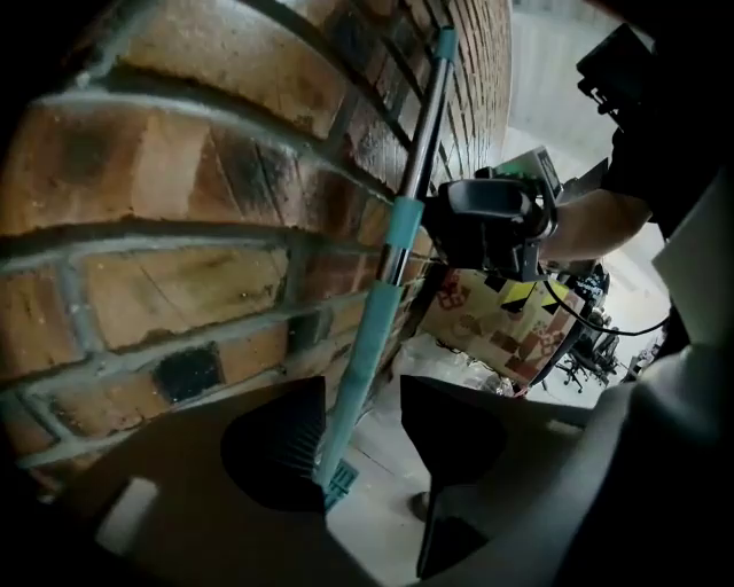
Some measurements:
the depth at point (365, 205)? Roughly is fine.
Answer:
Point (365, 205) sits about 15 centimeters away.
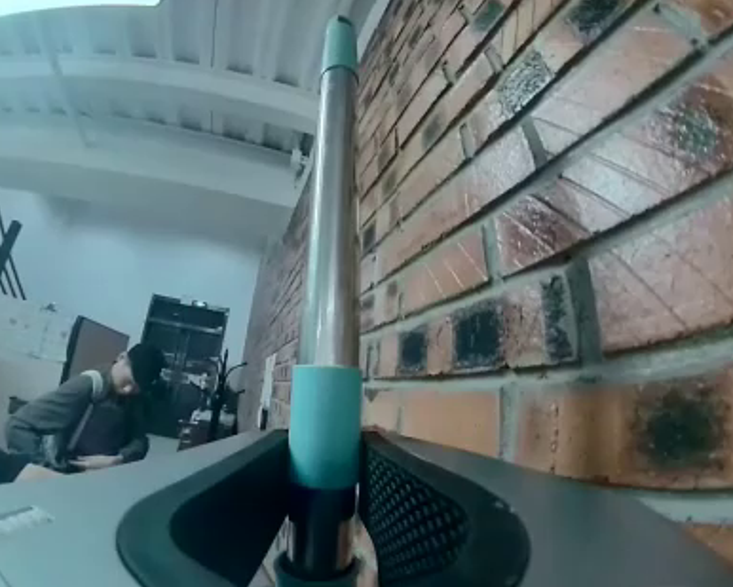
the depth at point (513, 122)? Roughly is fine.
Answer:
Point (513, 122) sits about 20 centimeters away.
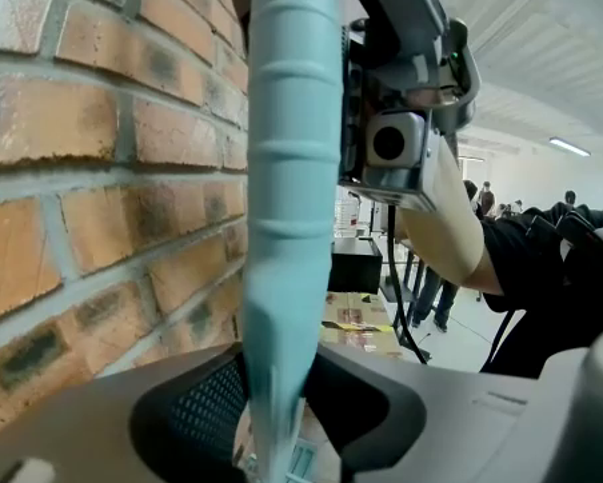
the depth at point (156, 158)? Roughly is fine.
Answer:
Point (156, 158) sits about 12 centimeters away.
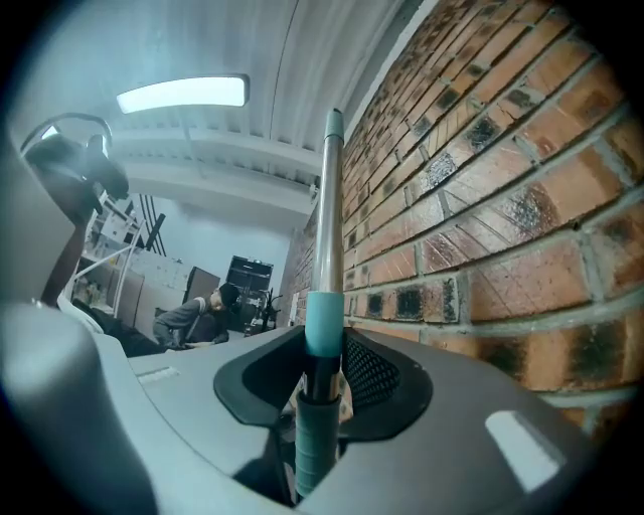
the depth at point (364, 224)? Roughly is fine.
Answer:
Point (364, 224) sits about 37 centimeters away.
